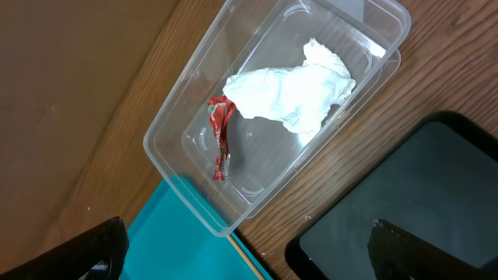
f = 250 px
**Question:** Which way, and how far, should the hand shift sideways to be centered on the white tissue?
[A] 5 centimetres left [B] 5 centimetres right
**Answer:** [B] 5 centimetres right

**Question:** Need the vertical delta between the gripper's pointing axis and the wooden stick in end-effector coordinates.
[A] 27 centimetres down [B] 27 centimetres up
**Answer:** [A] 27 centimetres down

**Question:** What distance is the white tissue from the camera at?
[A] 34 centimetres [B] 16 centimetres
**Answer:** [A] 34 centimetres

**Question:** How far in front of the end effector tip, along its axis, is the wooden stick?
[A] 12 centimetres [B] 23 centimetres
**Answer:** [B] 23 centimetres

**Question:** Is the wooden stick on the left or right of the gripper as seen in the photo?
[A] left [B] right
**Answer:** [A] left

